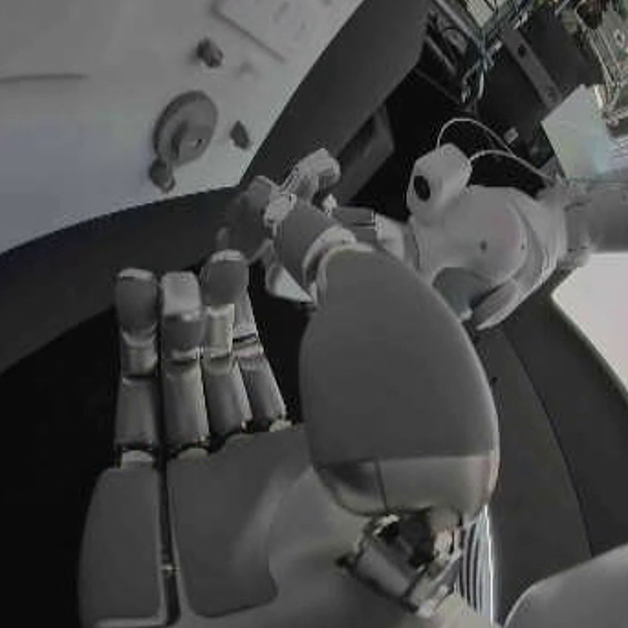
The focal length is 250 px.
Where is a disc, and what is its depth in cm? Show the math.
Pixel: (189, 125)
Opposite edges: (168, 163), (203, 94)
Size in pixels = √((203 - 168)² + (163 - 94)²) = 77 px
Actual size ≈ 5.5 cm
Depth = focal length × actual size / size in pixels = 250 × 5.5 / 77 = 17.9 cm
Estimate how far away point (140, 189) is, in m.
0.200
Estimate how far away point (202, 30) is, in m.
0.128
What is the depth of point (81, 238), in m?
0.182
